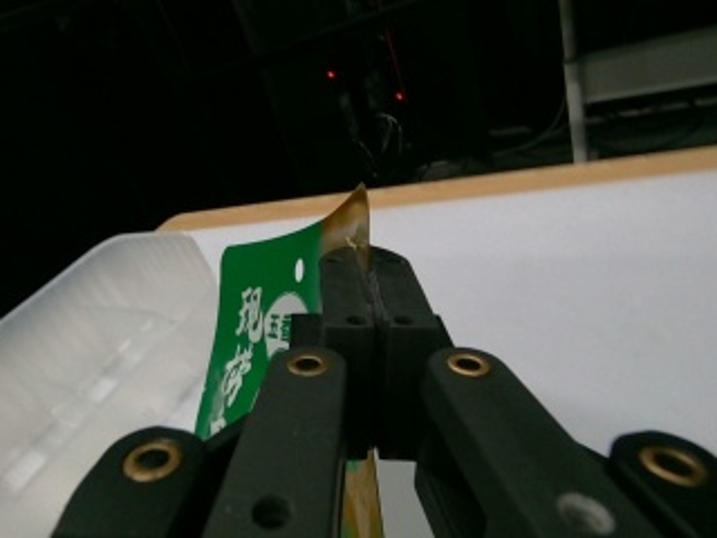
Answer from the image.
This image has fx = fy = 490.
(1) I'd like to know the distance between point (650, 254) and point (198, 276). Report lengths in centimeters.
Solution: roughly 32.1 cm
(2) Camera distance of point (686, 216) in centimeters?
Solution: roughly 33.7 cm
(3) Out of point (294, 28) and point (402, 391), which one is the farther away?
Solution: point (294, 28)
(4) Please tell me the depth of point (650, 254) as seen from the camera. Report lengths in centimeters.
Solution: roughly 32.0 cm
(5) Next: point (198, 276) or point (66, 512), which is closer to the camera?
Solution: point (66, 512)
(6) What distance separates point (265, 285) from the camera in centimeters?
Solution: roughly 17.0 cm
